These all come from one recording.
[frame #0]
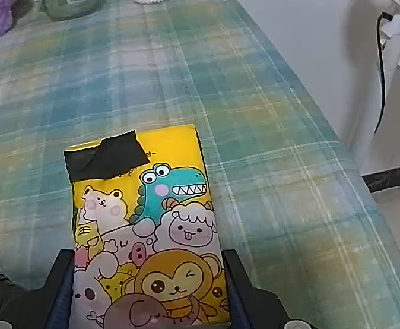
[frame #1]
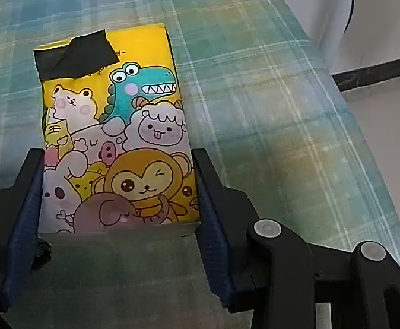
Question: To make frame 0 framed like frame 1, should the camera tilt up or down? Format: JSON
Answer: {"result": "down"}

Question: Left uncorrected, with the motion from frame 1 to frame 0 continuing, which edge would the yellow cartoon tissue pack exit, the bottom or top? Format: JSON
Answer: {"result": "bottom"}

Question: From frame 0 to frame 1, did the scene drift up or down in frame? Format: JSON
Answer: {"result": "up"}

